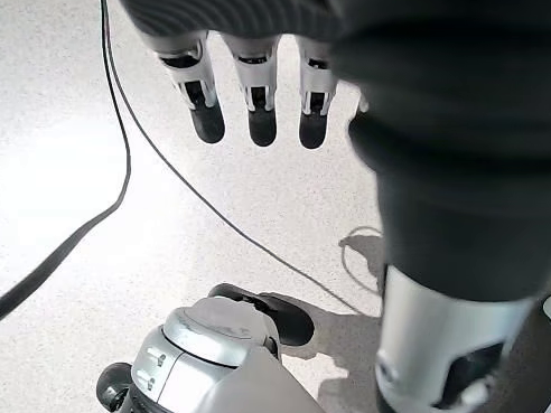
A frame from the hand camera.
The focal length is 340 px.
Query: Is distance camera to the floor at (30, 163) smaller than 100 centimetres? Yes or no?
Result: Yes.
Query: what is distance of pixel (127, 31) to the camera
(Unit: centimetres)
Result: About 66.8 centimetres.
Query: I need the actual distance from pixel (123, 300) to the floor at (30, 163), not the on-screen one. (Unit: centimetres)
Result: About 28.0 centimetres.
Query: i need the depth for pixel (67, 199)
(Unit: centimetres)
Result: About 60.9 centimetres.
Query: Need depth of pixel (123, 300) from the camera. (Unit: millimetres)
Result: About 597 millimetres.
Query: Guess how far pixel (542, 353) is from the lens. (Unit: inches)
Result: About 27.8 inches.
